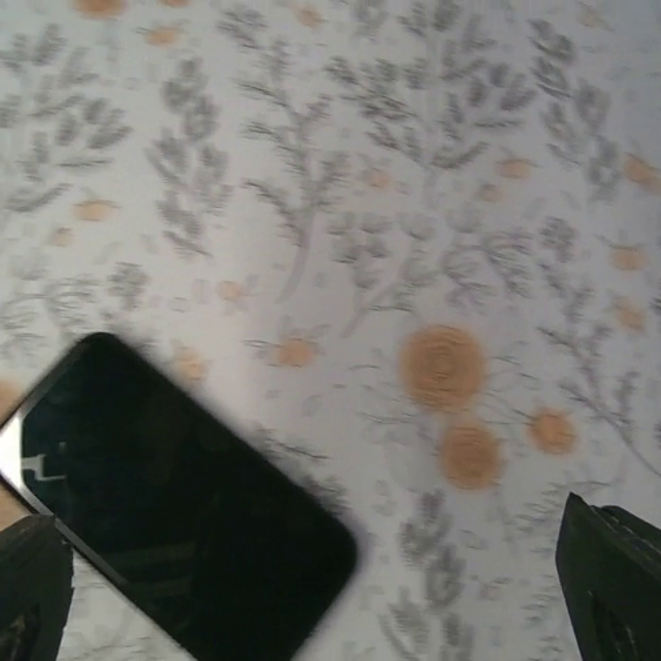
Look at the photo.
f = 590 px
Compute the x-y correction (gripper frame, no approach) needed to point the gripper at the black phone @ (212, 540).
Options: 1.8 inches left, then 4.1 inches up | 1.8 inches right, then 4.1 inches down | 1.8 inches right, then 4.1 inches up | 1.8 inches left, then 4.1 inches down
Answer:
1.8 inches left, then 4.1 inches down
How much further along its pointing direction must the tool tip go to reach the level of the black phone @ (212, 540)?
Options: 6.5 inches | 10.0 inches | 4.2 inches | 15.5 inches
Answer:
4.2 inches
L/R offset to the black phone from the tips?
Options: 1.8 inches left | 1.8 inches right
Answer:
1.8 inches left
